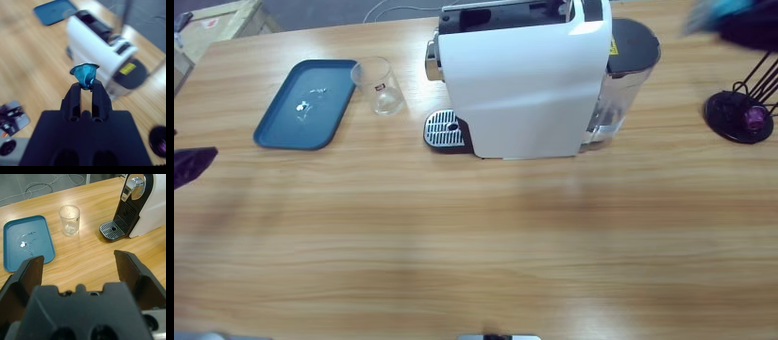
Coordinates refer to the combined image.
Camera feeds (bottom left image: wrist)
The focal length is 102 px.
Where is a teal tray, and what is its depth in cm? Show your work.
Pixel: (27, 243)
Edge pixels: (2, 248), (50, 236)
Size in the image = sqrt((50 - 2)^2 + (248 - 236)^2) = 49 px
True size: about 17.5 cm
Distance = focal length * true size / size in the image = 102 * 17.5 / 49 = 36.4 cm
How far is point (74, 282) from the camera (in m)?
0.321
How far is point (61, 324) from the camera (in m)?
0.042
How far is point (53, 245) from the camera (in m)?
0.385
